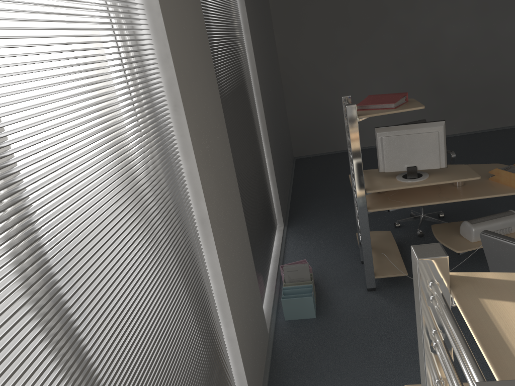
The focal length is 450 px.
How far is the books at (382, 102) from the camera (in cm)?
344.7
